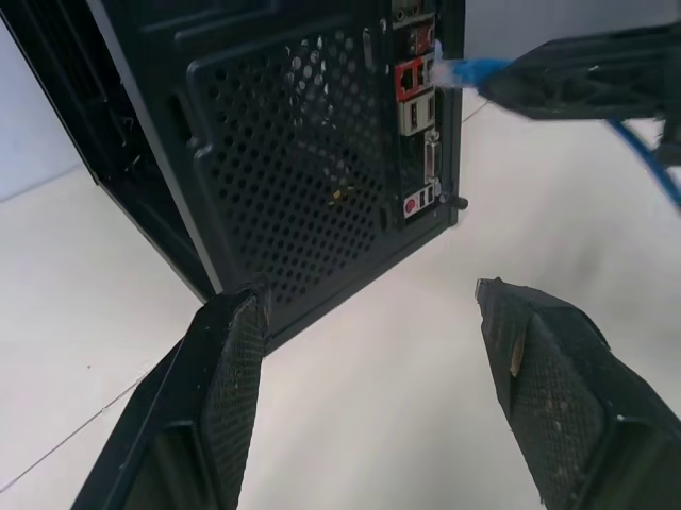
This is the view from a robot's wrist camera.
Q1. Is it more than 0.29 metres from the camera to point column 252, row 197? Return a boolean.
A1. False

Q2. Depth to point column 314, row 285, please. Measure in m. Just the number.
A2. 0.253

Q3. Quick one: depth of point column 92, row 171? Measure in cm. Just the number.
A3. 47.7

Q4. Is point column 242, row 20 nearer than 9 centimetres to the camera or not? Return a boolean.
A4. False

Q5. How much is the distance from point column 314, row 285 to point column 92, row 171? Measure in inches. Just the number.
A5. 14.6

